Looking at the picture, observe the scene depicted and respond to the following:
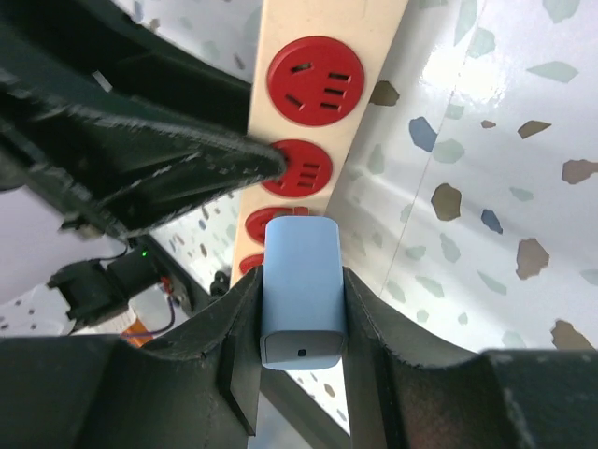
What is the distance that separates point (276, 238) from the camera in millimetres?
121

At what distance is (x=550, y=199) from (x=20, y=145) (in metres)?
0.189

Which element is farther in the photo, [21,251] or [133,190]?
[21,251]

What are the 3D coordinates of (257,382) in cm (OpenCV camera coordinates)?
(-1.6, 4.9, 12.0)

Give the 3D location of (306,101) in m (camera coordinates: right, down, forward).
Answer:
(0.000, -0.049, 0.141)

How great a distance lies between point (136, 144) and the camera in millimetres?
144

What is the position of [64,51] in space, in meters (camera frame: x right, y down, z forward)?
(-0.104, -0.077, 0.156)

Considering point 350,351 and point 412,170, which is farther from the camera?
point 412,170

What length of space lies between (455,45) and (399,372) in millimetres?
123

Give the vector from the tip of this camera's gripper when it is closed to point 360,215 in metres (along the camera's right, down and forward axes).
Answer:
(0.032, -0.026, 0.059)

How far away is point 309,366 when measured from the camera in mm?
117

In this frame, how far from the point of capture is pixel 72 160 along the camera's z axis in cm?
14.1

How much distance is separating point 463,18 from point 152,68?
130 millimetres

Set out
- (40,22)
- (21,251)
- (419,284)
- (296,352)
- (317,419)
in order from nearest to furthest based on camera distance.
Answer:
1. (296,352)
2. (40,22)
3. (419,284)
4. (317,419)
5. (21,251)

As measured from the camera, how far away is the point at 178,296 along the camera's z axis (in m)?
0.566

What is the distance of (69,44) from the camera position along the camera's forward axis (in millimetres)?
158

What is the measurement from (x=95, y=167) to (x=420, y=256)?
6.15 inches

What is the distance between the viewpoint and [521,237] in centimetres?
14.7

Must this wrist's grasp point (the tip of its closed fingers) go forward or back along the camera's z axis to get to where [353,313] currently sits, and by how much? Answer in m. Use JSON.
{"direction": "back", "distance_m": 0.046}

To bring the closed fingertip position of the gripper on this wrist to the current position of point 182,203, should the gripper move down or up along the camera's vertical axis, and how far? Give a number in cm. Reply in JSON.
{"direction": "up", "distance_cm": 3.0}

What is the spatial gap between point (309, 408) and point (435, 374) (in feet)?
1.347

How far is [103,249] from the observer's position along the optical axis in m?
0.818

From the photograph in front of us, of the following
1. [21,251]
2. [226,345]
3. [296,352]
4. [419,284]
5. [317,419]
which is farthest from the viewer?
[21,251]

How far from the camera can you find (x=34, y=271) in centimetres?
74.5

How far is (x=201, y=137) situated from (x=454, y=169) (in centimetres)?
10.5

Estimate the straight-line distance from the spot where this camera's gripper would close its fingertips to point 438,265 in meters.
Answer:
0.077
